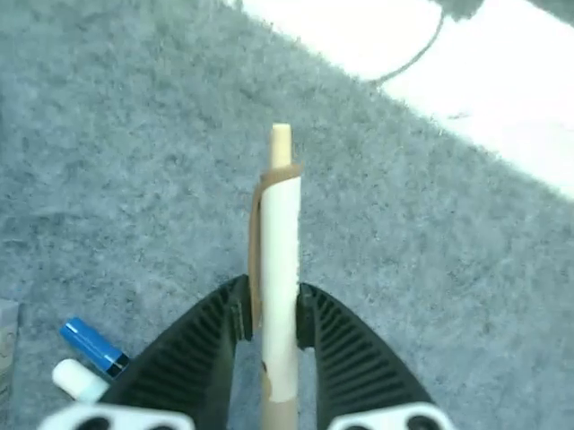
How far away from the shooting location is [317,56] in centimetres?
17.7

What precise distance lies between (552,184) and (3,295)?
247mm

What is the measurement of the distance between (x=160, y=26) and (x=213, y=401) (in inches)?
5.91

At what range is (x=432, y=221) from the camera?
185mm

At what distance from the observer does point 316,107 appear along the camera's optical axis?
6.99 inches

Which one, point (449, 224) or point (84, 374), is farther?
point (449, 224)

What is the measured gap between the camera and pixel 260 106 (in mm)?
175

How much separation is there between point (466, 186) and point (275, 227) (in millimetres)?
115

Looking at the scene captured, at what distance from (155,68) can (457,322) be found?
174 mm

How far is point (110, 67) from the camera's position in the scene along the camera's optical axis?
168mm

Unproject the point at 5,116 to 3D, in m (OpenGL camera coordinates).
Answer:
(-0.118, 0.040, -0.163)

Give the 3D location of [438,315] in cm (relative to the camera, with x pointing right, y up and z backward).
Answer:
(6.5, -4.6, -18.6)

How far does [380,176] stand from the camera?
18.2 centimetres

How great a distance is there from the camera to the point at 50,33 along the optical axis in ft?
0.539

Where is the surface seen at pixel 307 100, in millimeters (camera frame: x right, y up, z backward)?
(4, 50, -177)

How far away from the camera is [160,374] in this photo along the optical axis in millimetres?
85

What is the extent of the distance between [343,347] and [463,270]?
0.112 m

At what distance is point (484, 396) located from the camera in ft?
0.623

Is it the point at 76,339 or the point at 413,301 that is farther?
the point at 413,301

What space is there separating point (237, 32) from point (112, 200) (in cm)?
8.8
